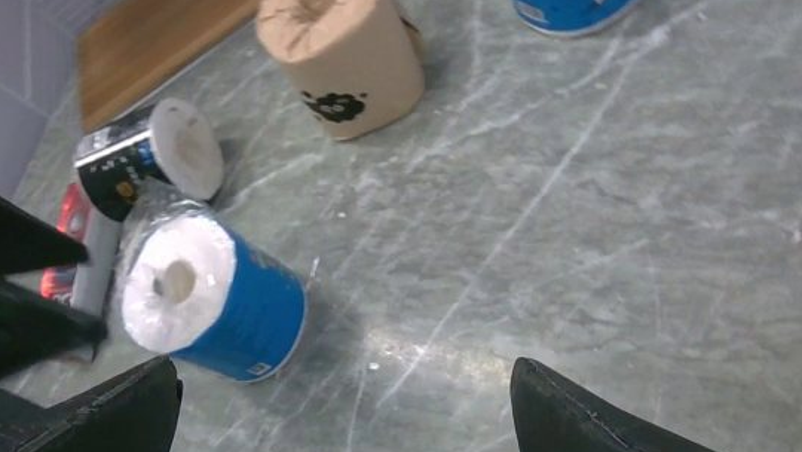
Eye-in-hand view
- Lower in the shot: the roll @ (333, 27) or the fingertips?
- The fingertips
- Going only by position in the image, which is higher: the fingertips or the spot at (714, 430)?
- The fingertips
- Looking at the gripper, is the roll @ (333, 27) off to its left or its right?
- Left
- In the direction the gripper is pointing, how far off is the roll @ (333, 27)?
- Around 35.3 cm
